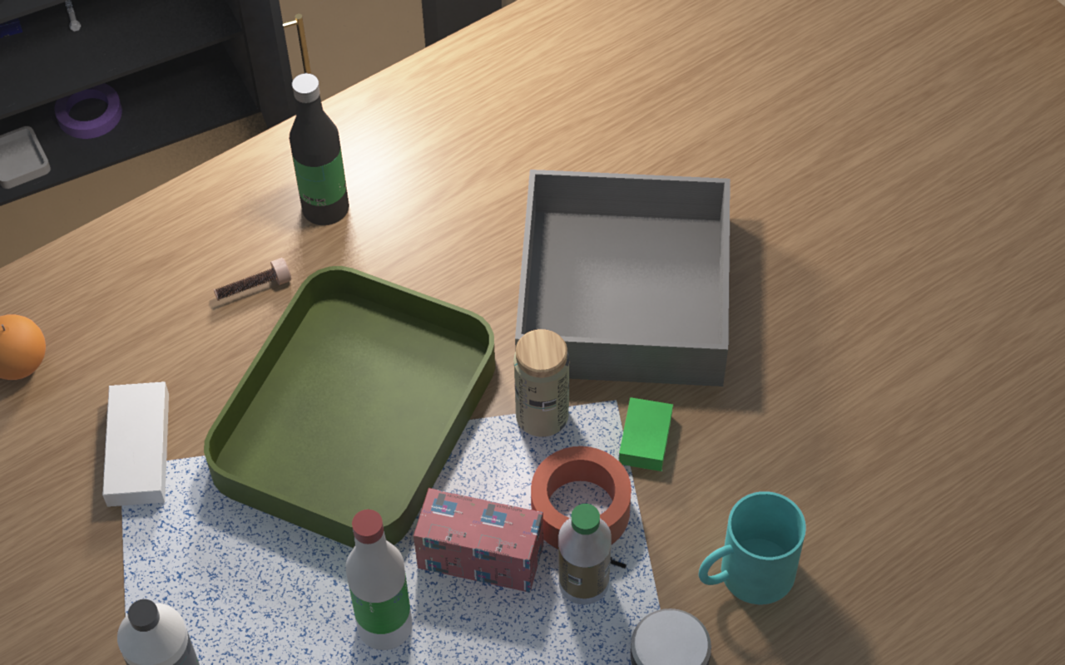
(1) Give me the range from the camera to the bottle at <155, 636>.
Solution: About 1.90 m
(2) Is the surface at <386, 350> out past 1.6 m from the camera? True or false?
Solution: True
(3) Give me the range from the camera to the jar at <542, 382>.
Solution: About 2.09 m
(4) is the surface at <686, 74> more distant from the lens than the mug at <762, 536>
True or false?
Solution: True
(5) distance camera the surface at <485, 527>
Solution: About 2.04 m
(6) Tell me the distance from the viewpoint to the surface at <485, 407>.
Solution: About 2.22 m
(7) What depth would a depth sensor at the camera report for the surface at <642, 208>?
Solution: About 2.35 m
